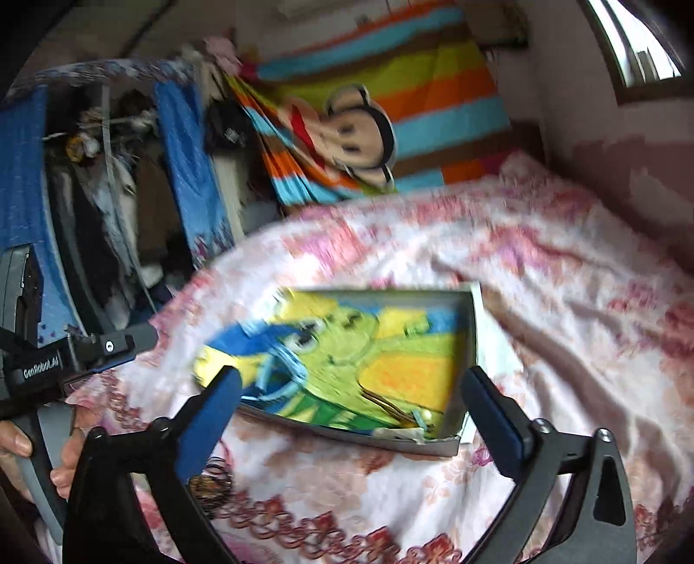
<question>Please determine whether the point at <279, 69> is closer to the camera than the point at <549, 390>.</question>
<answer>no</answer>
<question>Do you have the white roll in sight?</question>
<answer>no</answer>
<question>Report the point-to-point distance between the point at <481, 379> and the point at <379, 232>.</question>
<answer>about 0.847 metres</answer>
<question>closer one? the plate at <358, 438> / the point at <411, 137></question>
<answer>not found</answer>
